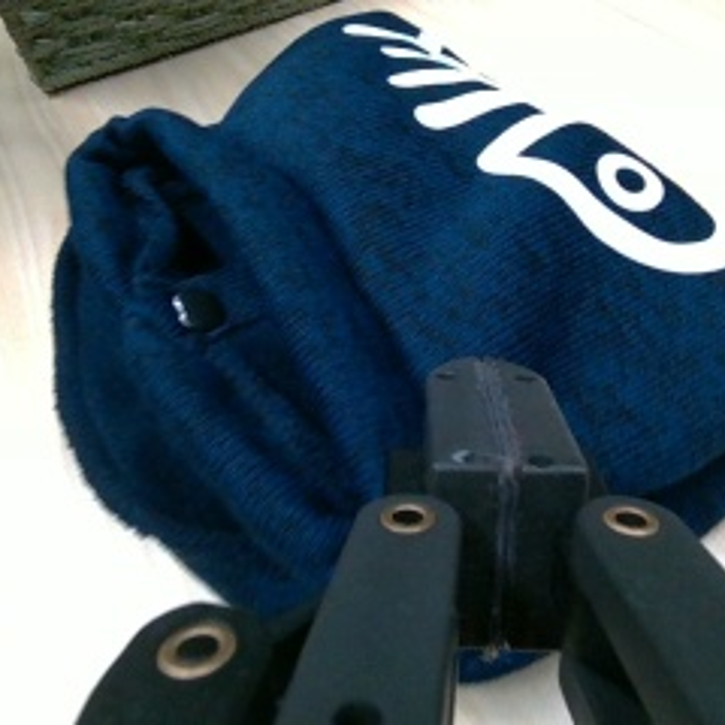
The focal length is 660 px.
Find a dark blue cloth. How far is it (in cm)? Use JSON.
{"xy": [348, 237], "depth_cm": 16.1}
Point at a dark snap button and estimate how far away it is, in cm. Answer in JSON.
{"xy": [203, 312], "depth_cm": 15.7}
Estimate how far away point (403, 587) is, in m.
0.06
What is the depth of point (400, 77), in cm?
19.7
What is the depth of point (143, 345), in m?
0.16
